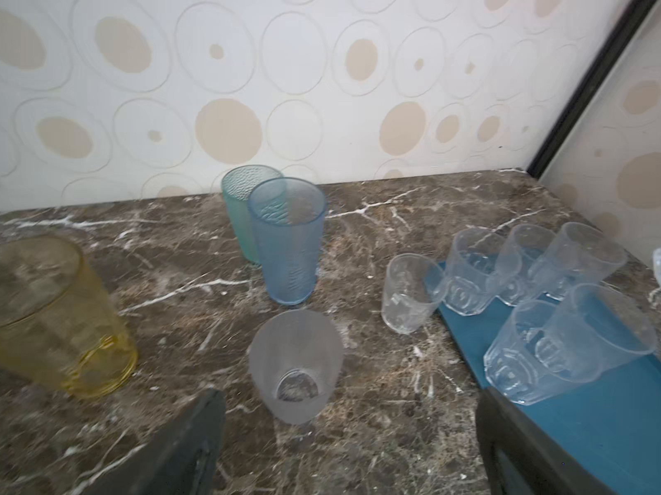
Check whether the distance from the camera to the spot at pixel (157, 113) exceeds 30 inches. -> No
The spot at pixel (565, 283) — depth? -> Around 15.4 inches
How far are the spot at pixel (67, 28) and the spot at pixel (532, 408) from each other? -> Around 27.4 inches
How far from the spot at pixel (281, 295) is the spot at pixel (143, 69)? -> Around 13.8 inches
